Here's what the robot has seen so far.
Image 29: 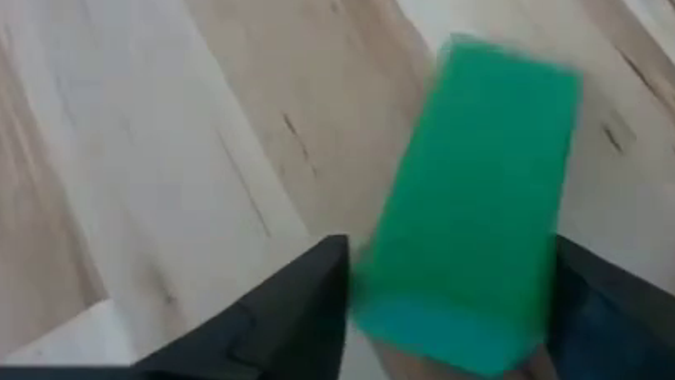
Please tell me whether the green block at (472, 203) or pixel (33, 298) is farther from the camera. pixel (33, 298)
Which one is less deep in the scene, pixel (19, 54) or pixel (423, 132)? pixel (423, 132)
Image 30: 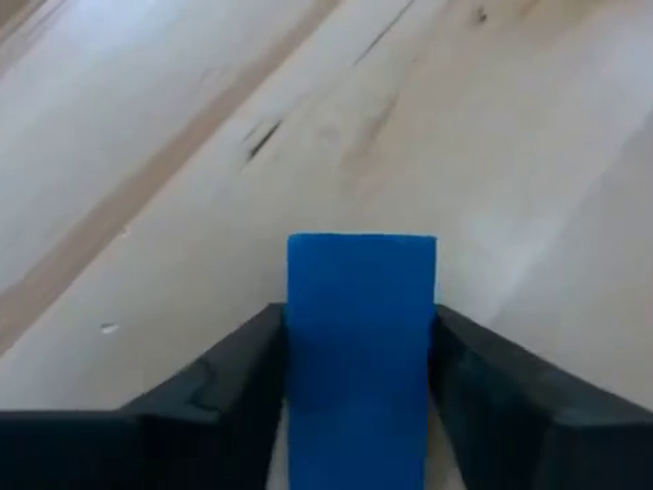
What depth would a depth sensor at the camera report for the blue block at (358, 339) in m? approximately 0.09 m
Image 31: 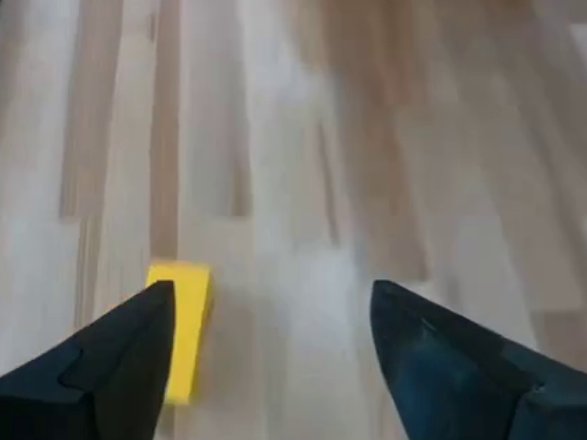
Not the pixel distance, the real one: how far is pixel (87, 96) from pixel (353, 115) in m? approximately 0.17 m
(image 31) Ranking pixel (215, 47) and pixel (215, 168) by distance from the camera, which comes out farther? pixel (215, 47)
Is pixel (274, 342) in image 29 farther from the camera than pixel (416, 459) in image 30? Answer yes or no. no
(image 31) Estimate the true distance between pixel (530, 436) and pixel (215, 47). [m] approximately 0.30 m
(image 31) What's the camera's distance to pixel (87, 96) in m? approximately 0.28 m
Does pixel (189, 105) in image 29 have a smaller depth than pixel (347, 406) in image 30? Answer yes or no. no
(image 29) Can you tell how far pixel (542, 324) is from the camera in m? approximately 0.09 m
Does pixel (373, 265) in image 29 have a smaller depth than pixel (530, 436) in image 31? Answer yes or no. no
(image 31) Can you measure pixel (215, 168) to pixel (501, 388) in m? approximately 0.22 m
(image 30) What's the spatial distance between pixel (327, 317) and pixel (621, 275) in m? approximately 0.07 m
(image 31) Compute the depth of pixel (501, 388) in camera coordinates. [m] approximately 0.07 m
